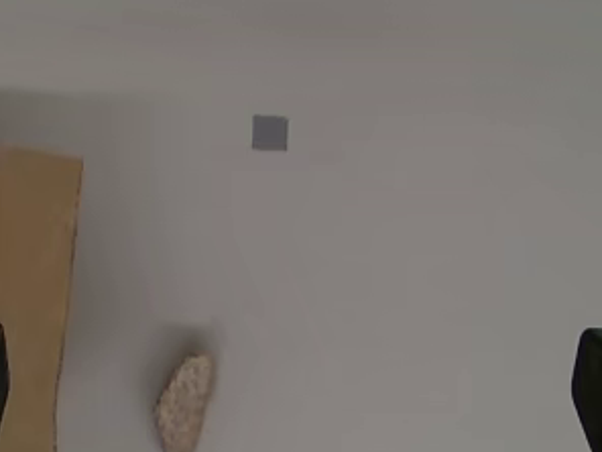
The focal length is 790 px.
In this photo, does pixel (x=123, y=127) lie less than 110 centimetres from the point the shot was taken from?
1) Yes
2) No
1

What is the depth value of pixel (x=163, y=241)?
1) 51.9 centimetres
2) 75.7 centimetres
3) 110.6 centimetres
1

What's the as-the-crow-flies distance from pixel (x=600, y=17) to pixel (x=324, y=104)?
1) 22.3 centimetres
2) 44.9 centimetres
1

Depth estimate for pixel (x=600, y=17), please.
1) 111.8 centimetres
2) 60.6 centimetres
2

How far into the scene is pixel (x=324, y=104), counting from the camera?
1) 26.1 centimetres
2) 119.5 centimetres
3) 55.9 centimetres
3

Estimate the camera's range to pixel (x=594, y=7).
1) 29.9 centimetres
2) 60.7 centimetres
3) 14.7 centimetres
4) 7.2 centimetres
2

